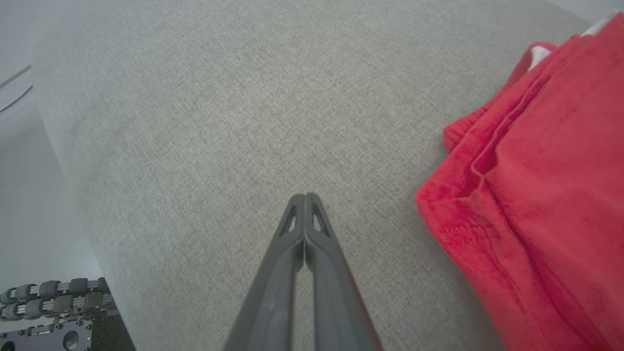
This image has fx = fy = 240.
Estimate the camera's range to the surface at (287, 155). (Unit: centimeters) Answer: Looks like 15.9 cm.
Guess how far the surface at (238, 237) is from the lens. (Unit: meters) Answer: The depth is 0.149 m.
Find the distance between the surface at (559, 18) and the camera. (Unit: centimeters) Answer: I'd estimate 19.2 cm.
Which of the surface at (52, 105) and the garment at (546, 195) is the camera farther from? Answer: That's the surface at (52, 105).
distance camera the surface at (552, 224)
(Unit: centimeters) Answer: I'd estimate 8.8 cm.
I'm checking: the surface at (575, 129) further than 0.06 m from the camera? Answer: yes
